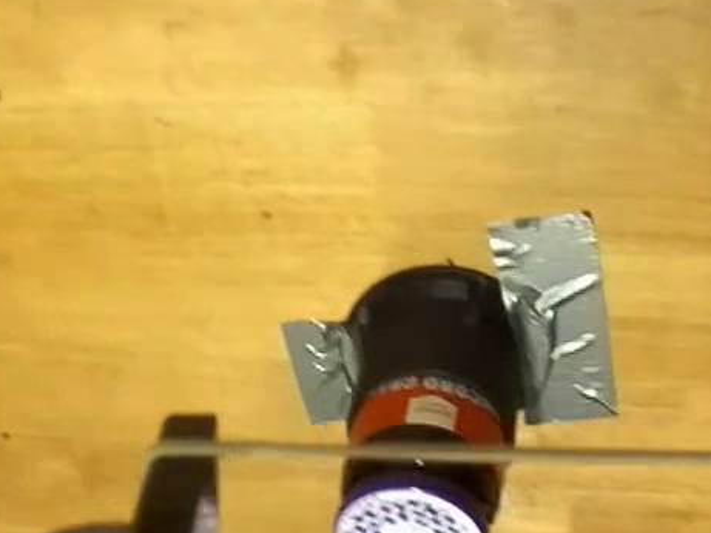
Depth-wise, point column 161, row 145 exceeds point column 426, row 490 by 9.2 cm.
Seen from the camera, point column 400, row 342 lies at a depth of 53.4 cm.
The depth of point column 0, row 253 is 60.4 cm.
